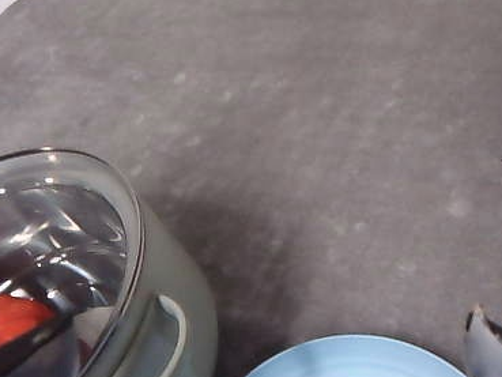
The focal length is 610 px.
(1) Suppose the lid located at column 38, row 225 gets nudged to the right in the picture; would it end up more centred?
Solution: Yes.
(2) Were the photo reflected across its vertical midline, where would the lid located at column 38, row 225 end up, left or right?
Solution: Right.
